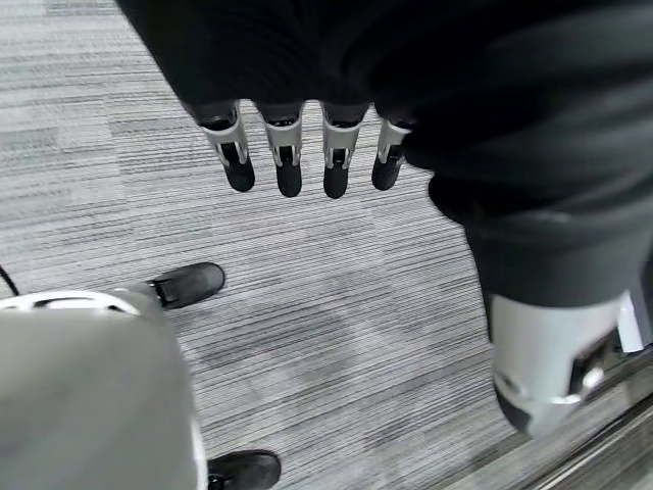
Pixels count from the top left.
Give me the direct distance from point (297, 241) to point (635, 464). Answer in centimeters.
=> 111.3 cm
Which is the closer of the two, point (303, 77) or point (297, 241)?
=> point (303, 77)
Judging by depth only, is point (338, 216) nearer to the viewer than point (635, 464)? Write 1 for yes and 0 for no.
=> 1
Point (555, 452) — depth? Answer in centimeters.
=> 79.1 cm
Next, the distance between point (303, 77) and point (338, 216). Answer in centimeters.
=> 61.1 cm
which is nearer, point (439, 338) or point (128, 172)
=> point (128, 172)
